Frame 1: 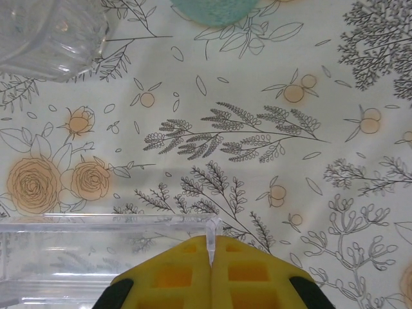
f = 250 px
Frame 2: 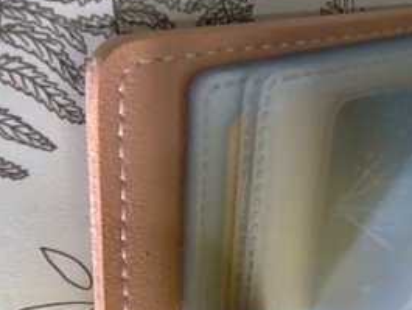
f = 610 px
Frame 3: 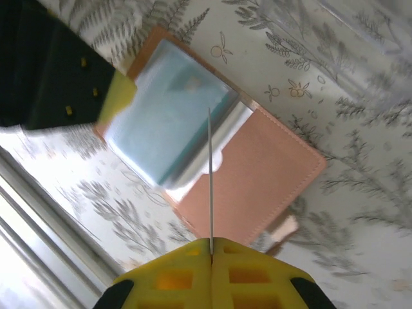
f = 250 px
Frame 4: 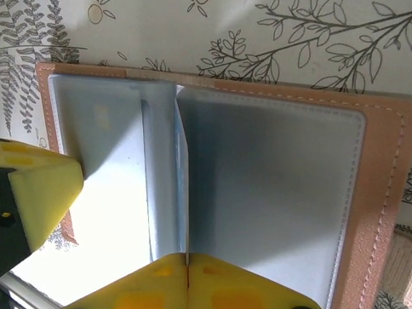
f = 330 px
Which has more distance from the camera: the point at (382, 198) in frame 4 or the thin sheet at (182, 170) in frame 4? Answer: The thin sheet at (182, 170) in frame 4
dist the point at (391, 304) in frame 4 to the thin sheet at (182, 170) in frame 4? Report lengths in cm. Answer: 8.3 cm
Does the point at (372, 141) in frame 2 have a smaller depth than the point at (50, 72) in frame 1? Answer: Yep
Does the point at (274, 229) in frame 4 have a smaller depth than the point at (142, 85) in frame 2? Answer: Nope
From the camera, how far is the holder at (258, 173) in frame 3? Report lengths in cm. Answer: 16.9 cm
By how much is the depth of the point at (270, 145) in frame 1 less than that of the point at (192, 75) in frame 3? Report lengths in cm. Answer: 2.3 cm
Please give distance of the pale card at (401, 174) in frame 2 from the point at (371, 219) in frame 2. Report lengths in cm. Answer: 0.9 cm
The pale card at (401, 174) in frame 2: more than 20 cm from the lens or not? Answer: Nope
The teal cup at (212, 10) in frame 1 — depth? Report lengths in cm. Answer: 14.8 cm
